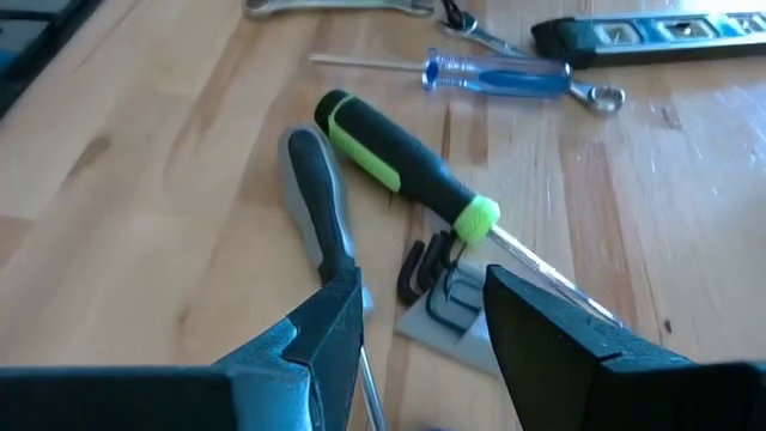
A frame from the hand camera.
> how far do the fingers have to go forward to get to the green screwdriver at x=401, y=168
9.1 centimetres
